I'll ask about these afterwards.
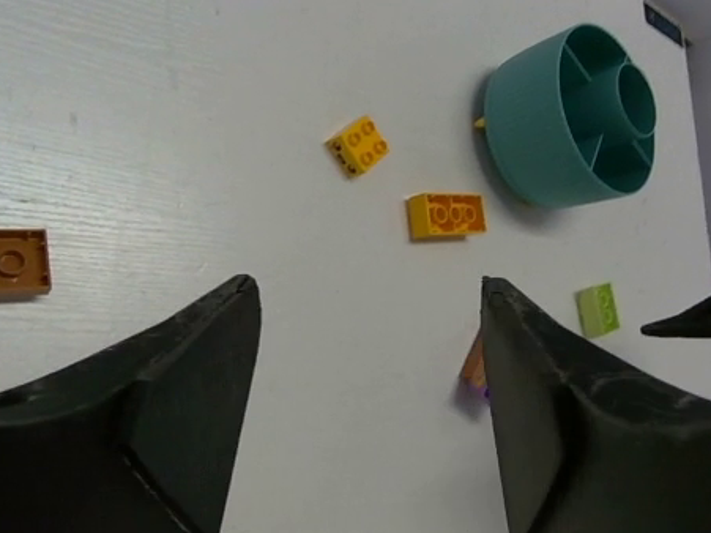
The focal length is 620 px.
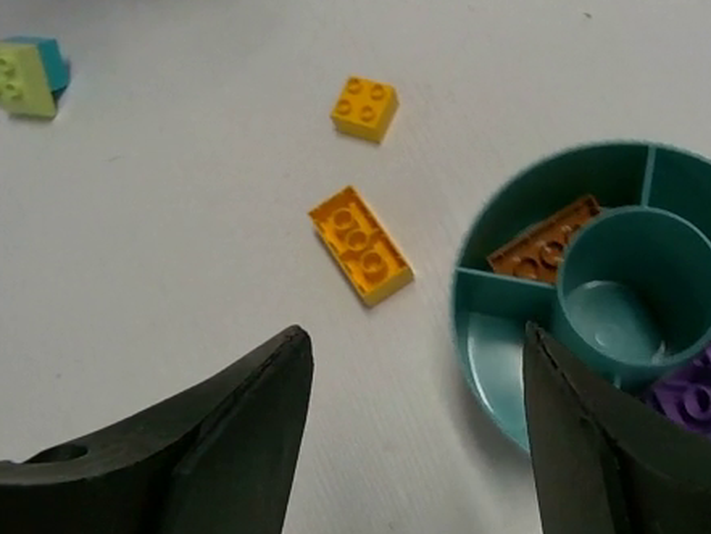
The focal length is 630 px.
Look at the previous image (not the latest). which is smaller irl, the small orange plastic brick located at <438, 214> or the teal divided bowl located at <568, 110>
small orange plastic brick
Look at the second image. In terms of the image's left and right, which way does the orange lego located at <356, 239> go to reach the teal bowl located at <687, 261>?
right
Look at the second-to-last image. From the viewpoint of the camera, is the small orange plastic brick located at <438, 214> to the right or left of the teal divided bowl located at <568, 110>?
left
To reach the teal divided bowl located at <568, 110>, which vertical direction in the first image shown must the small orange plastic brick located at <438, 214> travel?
up
